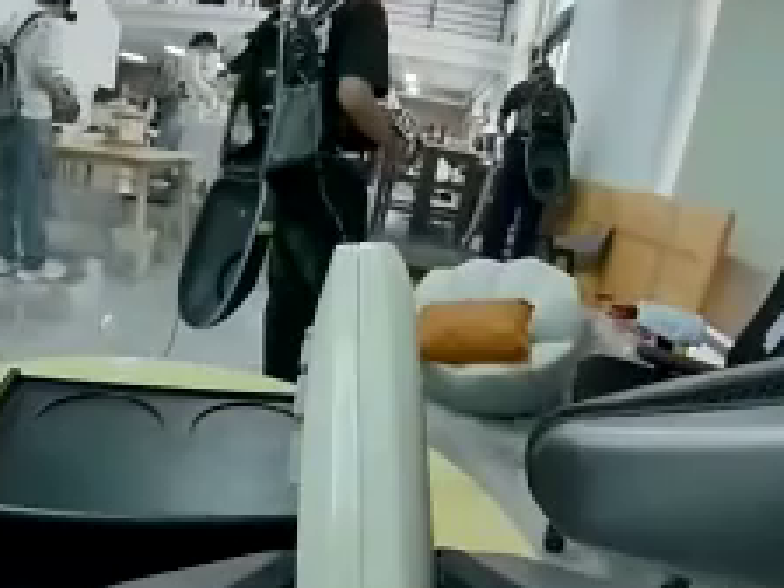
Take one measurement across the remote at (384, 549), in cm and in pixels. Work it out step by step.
True size ≈ 2.1 cm
Edges: (299, 549), (432, 549)
Size in pixels = 432 - 299 = 133 px
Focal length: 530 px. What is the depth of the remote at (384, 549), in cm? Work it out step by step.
Distance = focal length · true size / size in pixels = 530 · 2.1 / 133 = 8.4 cm
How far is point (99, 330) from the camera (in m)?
2.31
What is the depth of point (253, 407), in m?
0.39
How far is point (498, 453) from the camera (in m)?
1.99
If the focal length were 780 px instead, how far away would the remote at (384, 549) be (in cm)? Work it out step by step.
Distance = focal length · true size / size in pixels = 780 · 2.1 / 133 = 12.3 cm
